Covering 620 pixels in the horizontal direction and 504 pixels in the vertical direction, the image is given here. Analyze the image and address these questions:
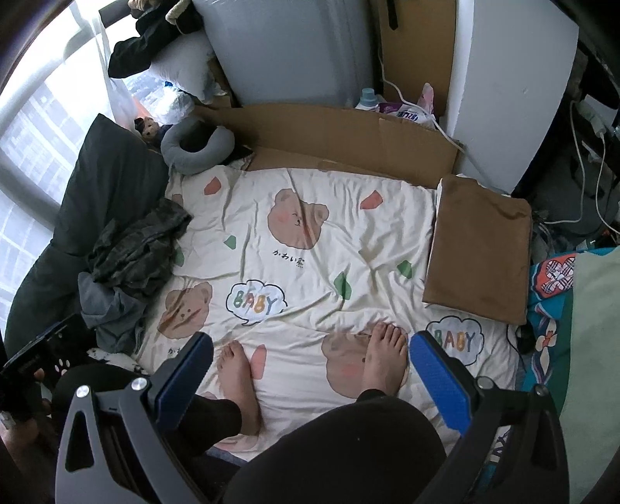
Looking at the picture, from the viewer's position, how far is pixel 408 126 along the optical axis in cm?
52.2

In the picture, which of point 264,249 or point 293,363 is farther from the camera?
point 264,249

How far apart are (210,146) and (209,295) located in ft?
1.807

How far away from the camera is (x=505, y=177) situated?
475mm

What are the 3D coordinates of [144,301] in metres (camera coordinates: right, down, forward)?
(-0.565, 0.129, 0.654)

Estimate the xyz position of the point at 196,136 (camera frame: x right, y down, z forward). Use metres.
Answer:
(-0.467, -0.509, 0.784)

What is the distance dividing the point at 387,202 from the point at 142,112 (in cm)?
105.3

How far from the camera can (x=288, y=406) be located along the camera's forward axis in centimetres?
51.2

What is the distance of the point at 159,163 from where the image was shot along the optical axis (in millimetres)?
743

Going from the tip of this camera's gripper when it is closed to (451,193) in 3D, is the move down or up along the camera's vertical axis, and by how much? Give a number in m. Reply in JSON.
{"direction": "up", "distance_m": 0.209}

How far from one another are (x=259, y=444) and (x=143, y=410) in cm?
59.7

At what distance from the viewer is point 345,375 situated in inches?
20.64

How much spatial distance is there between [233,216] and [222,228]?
54 mm

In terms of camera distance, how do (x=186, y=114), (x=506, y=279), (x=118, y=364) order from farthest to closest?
(x=186, y=114)
(x=118, y=364)
(x=506, y=279)

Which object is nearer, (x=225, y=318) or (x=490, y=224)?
(x=490, y=224)

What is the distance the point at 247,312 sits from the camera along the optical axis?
62.3cm

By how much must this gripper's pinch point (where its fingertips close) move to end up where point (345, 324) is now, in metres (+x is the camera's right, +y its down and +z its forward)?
(0.079, 0.110, 0.431)

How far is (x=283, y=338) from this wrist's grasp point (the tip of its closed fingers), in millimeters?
479

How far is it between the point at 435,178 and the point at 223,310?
0.734 m

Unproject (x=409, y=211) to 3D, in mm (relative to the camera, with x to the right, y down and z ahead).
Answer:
(279, -150, 641)

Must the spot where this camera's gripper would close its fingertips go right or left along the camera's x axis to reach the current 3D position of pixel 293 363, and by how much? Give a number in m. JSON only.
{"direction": "left", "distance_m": 0.048}

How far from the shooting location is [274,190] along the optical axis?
77.3 centimetres

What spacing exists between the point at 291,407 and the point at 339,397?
0.391 feet

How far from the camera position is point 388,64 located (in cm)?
59.7

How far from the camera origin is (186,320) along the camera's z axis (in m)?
0.647

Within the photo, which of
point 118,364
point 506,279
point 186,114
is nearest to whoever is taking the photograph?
point 506,279
